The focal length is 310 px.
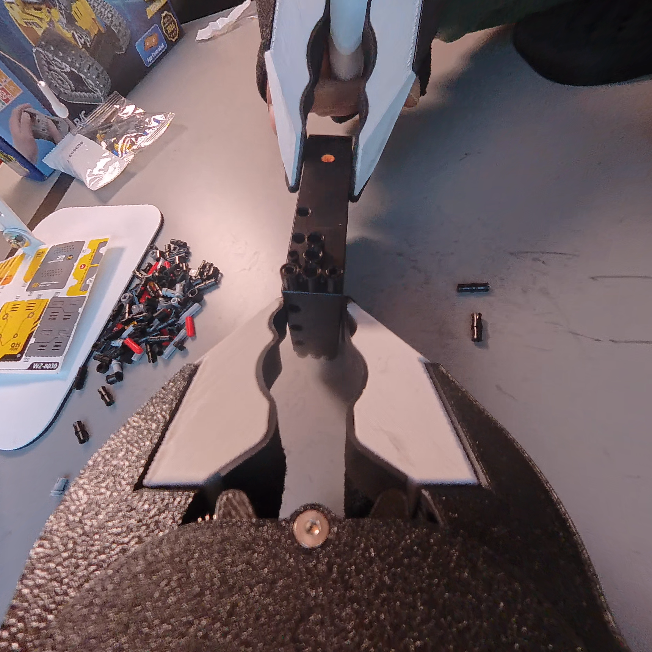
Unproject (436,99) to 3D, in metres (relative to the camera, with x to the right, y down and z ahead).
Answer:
(0.094, -0.192, 0.269)

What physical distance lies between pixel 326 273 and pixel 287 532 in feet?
0.294

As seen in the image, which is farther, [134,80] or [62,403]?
[134,80]

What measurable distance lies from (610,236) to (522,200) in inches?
2.04

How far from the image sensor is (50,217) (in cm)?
32.8

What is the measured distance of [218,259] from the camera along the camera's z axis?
24.3 cm

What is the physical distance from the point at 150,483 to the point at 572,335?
18.9 centimetres

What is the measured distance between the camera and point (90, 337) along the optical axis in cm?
23.2

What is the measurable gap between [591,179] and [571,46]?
4.59 inches

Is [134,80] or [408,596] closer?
[408,596]

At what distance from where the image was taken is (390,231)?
0.216m

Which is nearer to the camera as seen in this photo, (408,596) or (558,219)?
(408,596)

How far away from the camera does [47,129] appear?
0.366 metres

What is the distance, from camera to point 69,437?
19.8 centimetres

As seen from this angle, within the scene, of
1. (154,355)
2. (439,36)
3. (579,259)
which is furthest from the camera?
(439,36)

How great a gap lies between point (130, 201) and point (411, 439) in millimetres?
359

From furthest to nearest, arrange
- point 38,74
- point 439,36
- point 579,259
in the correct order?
point 38,74 > point 439,36 > point 579,259

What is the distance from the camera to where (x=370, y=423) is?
2.99 inches

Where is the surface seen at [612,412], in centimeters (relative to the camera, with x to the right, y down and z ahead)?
(12.8, 3.9, 13.8)

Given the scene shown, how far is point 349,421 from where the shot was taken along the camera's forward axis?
0.254 feet

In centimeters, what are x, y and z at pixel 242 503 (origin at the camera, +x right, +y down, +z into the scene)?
(-1.6, 3.4, 5.7)

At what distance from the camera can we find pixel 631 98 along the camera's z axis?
0.218 meters

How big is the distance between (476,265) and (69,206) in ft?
1.356
